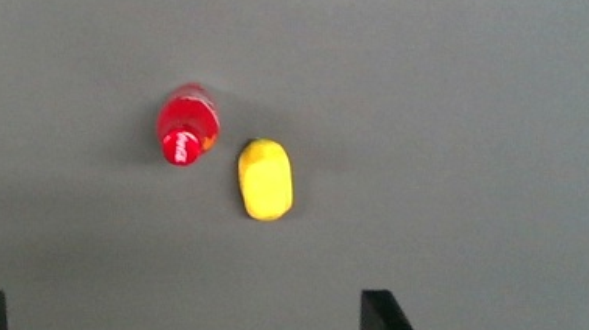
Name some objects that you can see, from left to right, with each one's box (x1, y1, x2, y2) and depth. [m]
red bottle: [157, 82, 220, 167], 0.441 m
yellow object: [238, 139, 293, 221], 0.566 m

